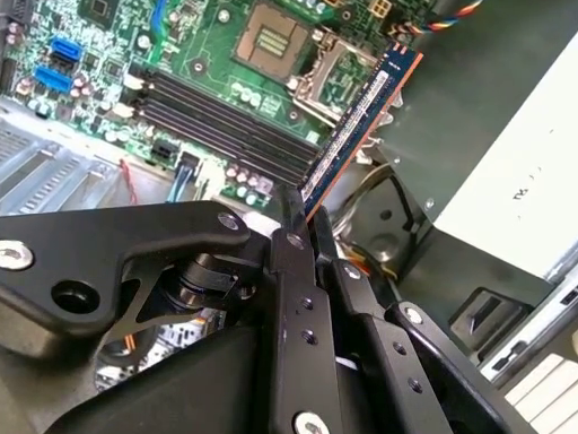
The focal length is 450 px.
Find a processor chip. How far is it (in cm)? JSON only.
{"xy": [273, 38], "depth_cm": 30.1}
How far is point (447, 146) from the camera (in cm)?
23.1
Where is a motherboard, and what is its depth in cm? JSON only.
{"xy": [218, 68], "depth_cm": 30.9}
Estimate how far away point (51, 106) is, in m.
0.316
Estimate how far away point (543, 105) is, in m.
0.188
